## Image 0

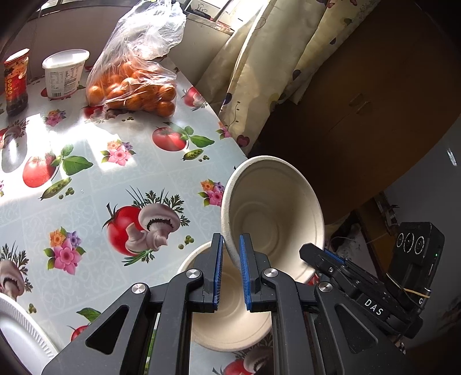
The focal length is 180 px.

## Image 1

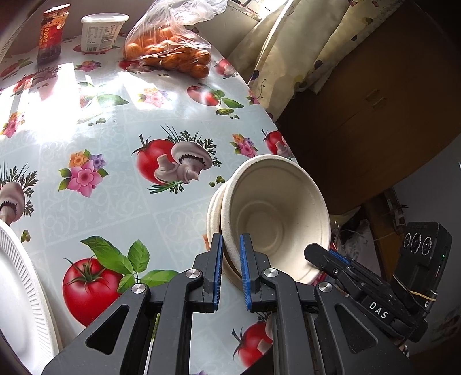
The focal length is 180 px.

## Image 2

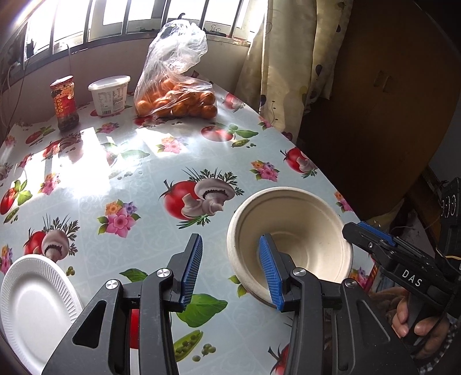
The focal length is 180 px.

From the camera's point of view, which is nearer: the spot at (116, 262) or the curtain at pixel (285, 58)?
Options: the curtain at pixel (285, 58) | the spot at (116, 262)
the spot at (116, 262)
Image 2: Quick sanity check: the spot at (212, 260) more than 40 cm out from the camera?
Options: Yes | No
No
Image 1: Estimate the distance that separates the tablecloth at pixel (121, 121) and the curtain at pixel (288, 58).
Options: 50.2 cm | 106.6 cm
50.2 cm
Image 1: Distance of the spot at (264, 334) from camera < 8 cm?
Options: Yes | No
No
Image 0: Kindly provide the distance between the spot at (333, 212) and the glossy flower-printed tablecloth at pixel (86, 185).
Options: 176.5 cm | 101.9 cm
101.9 cm
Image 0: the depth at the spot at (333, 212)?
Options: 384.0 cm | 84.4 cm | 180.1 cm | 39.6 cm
84.4 cm
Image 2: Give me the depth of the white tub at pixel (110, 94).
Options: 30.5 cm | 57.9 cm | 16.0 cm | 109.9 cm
30.5 cm
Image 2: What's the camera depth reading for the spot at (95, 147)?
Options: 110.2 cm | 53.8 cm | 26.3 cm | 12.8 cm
26.3 cm
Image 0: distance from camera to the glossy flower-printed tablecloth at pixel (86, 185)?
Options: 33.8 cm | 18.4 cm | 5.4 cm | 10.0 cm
18.4 cm
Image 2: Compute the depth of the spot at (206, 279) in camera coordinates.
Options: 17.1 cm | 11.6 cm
17.1 cm
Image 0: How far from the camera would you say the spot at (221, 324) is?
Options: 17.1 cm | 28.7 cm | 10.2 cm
17.1 cm
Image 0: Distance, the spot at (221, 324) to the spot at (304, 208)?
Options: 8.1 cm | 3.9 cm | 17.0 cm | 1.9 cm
17.0 cm
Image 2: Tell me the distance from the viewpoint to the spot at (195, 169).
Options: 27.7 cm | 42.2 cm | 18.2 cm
27.7 cm
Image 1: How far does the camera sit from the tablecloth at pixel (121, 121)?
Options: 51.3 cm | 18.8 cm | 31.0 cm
18.8 cm
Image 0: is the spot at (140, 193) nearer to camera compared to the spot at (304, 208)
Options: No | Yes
No
